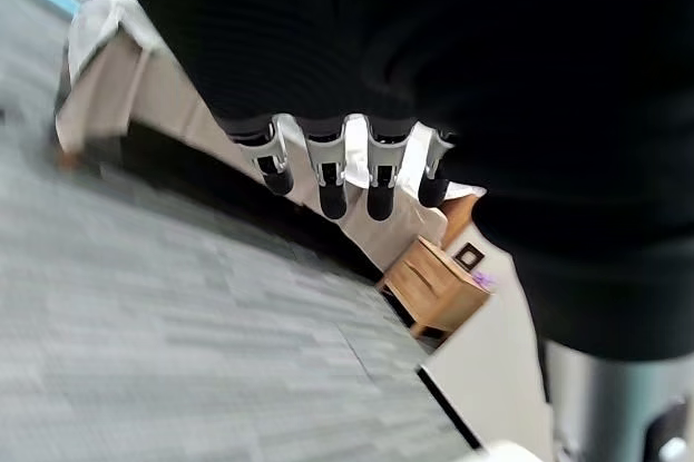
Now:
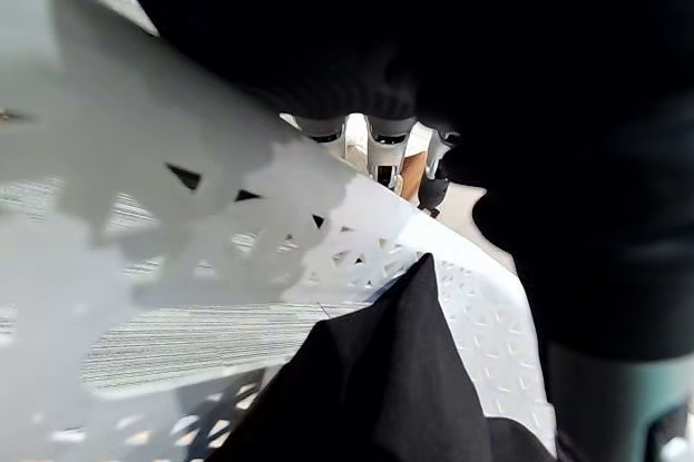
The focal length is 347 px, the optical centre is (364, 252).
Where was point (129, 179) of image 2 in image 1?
out of view
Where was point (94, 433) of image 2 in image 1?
out of view
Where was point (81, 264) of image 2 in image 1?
out of view
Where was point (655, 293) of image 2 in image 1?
on the gripper
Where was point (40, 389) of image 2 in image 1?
out of view
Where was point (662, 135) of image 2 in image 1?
on the gripper
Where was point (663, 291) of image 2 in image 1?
on the gripper
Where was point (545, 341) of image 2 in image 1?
on the gripper
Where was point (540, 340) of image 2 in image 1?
on the gripper
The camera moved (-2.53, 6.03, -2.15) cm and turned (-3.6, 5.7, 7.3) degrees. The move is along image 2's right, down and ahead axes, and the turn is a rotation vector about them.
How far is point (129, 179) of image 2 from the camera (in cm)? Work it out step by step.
In image 1: out of view, so can't triangulate
Depth by eye ≈ 6.6 cm
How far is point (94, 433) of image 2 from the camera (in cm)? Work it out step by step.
In image 1: out of view, so can't triangulate
Depth by eye ≈ 7.8 cm
